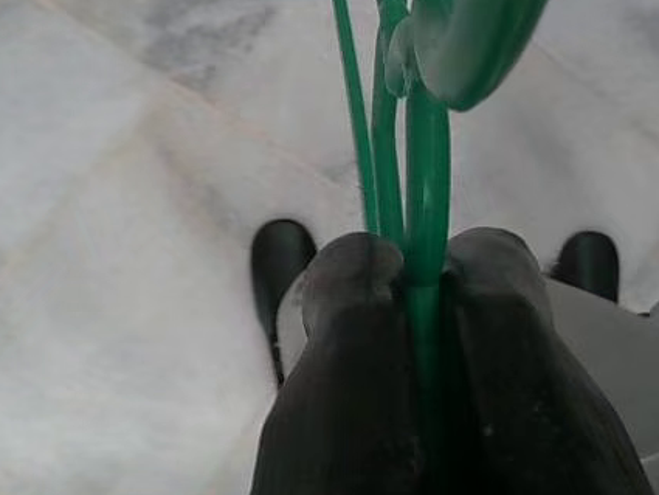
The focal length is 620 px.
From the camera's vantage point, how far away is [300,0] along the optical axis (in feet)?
2.013

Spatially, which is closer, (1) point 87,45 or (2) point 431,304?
(2) point 431,304

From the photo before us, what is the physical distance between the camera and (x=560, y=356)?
0.222 ft

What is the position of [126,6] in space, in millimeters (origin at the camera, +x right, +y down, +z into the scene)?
(-192, -229, 603)

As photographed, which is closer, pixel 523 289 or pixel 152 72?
pixel 523 289

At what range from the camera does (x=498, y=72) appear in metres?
0.075

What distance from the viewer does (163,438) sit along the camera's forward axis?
0.630 m

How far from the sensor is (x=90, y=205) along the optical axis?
2.011 feet

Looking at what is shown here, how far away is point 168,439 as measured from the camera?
630 millimetres

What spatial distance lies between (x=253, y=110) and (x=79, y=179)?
17.8cm

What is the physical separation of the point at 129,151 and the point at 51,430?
281 mm

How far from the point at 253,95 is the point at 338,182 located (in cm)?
11.9

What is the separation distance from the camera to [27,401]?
620mm

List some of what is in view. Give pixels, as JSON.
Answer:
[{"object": "green plastic hanger", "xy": [405, 67]}]

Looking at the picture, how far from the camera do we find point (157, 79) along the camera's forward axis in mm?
609

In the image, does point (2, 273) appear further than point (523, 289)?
Yes

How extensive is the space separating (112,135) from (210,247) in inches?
5.56

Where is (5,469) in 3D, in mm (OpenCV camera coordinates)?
(-314, 216, 627)
